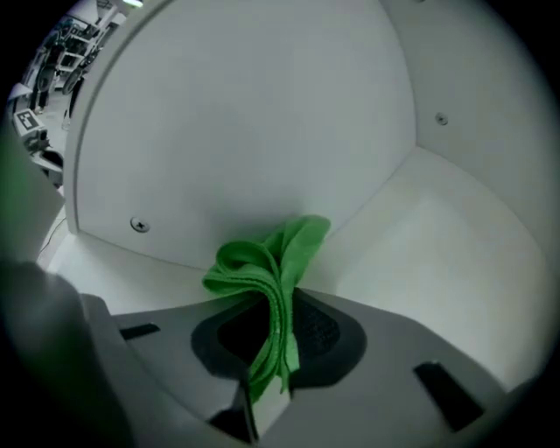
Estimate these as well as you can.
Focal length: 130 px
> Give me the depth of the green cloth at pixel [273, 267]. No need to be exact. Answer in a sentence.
The distance between the lens and the green cloth at pixel [273, 267] is 4 inches.
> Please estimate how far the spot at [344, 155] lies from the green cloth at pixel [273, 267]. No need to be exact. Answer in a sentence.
The straight-line distance between the spot at [344, 155] and the green cloth at pixel [273, 267] is 4 inches.
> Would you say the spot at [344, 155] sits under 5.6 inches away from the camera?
Yes
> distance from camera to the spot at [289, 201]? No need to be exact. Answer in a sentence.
Relative to the camera, the spot at [289, 201] sits at a depth of 4 inches.
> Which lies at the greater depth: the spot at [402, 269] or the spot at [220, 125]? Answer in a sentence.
From the camera's viewpoint, the farther of the spot at [402, 269] and the spot at [220, 125] is the spot at [402, 269].
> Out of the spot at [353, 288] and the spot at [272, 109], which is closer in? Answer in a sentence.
Between the spot at [353, 288] and the spot at [272, 109], the lens is nearest to the spot at [272, 109].
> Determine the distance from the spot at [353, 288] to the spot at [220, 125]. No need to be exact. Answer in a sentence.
The distance of the spot at [353, 288] from the spot at [220, 125] is about 7 inches.
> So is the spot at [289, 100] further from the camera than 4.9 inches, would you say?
No
